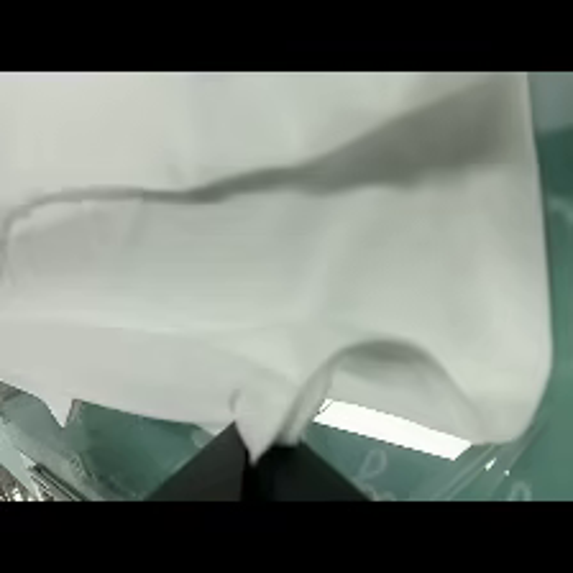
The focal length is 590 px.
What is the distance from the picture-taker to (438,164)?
189 mm

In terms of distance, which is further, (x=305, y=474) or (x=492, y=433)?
(x=492, y=433)

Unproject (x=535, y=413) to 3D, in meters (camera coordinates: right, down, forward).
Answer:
(0.099, 0.033, 0.203)

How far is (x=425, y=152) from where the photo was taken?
18.9 cm

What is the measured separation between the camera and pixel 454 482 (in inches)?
9.40

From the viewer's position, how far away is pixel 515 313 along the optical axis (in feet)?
0.637

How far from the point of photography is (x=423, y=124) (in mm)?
184

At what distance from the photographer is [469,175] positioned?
0.184 meters

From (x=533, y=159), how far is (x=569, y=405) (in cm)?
7.9

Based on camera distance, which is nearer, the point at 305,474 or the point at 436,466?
the point at 305,474

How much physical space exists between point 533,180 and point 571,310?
0.041m

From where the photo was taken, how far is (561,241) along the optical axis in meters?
0.172

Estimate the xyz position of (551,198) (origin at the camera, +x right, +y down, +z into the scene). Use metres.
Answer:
(0.087, -0.034, 0.169)

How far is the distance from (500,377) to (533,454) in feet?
0.097

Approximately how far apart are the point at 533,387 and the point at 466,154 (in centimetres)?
8.2

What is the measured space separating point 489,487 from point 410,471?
0.035 m

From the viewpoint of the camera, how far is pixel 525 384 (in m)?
0.202

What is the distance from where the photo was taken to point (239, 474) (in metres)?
0.146

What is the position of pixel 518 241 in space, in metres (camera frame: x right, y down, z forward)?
(0.084, -0.024, 0.184)

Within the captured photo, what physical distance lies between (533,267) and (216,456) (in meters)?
0.114
